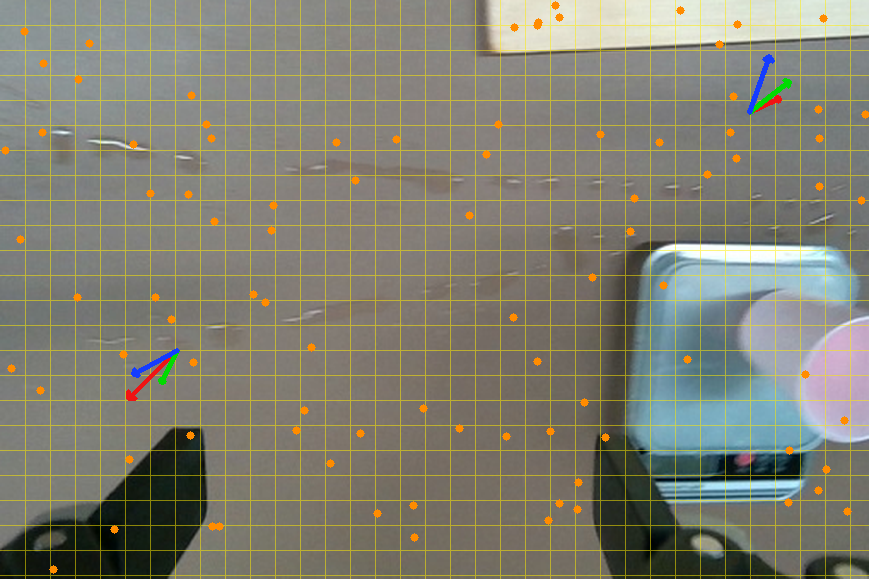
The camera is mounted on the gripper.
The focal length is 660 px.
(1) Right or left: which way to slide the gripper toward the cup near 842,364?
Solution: right
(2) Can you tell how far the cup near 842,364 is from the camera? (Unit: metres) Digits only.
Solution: 0.368
